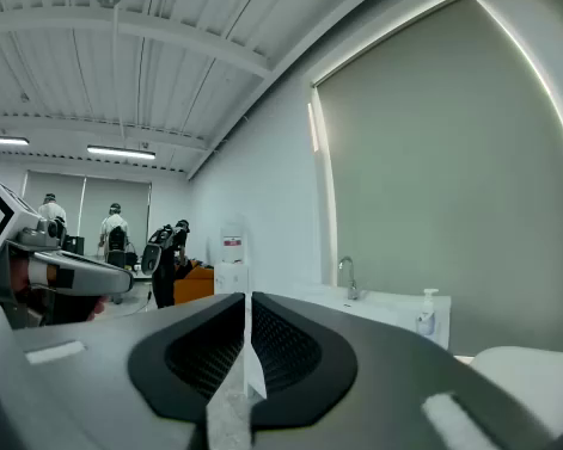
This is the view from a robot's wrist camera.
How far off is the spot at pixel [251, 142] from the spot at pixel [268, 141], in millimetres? ~361 millimetres
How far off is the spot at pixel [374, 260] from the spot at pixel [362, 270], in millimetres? ~107 millimetres
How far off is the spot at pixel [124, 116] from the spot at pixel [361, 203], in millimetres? ~3164 millimetres
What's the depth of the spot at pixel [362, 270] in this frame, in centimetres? ~118.5 centimetres
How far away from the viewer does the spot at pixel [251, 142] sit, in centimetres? ~200.4 centimetres
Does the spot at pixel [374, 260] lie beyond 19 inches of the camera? Yep
